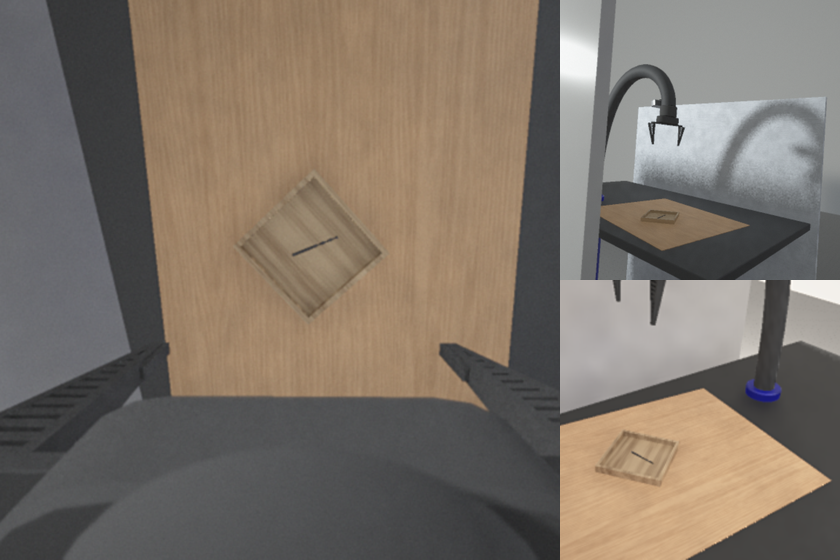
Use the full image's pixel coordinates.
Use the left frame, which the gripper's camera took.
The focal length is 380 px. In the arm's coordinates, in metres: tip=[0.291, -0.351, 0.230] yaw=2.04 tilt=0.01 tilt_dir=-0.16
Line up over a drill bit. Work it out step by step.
Drill bit: pixel (313, 246)
Going straight down, the gripper lands at: (306, 254)
Gap right in the image ≈ 0.008 m
Gap up in the image ≈ 0.009 m
Image right, in the arm's axes = (cos(yaw), sin(yaw)) = (cos(2.04), sin(2.04)) = (-0.452, 0.892)
Image up, in the arm's axes = (-sin(yaw), cos(yaw)) = (-0.892, -0.452)
Move = gap right · image right + gap up · image up = 0.008 · (-0.452, 0.892) + 0.009 · (-0.892, -0.452) = (-0.012, 0.003) m
New position = tip + move = (0.291, -0.351) + (-0.012, 0.003) = (0.279, -0.348) m
Length of the move = √((-0.012)² + 0.003²) = 0.012 m
Already lined up (within 0.02 m)? 0.012 < 0.02, so yes
